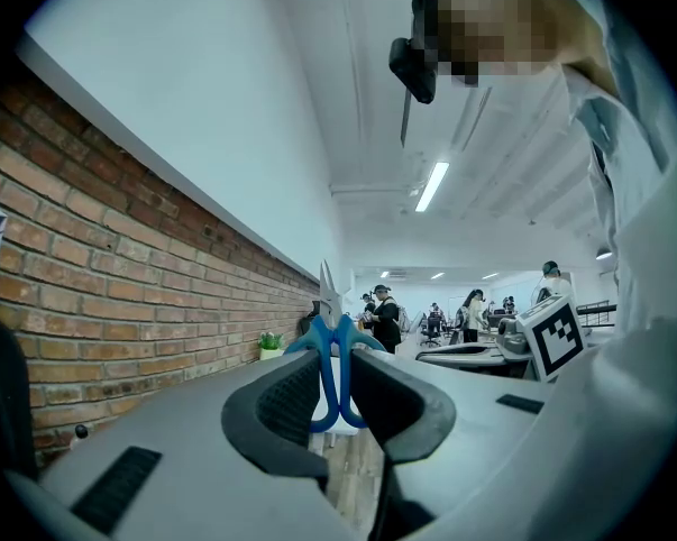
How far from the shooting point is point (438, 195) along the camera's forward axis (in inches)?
123.64

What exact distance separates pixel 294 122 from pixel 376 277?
4794 mm

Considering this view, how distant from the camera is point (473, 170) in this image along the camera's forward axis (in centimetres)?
231.1

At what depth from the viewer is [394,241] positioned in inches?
151.80

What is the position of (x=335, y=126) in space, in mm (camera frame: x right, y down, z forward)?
(-36, -1868, 1802)

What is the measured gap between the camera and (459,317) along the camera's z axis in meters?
2.657

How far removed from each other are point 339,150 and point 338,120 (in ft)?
1.642

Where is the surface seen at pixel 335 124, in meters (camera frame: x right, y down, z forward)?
(-0.035, -1.878, 1.772)

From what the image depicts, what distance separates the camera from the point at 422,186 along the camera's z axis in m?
2.370

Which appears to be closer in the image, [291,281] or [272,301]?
[272,301]

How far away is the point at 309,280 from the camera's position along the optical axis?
2.055m

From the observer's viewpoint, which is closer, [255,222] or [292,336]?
[255,222]

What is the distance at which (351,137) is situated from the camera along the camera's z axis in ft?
6.448

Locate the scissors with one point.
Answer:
[331, 354]

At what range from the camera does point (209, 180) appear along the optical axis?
457 millimetres

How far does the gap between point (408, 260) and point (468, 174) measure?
218.0 cm

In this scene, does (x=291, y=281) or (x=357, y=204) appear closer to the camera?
(x=291, y=281)

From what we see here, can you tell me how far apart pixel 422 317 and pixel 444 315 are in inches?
32.52
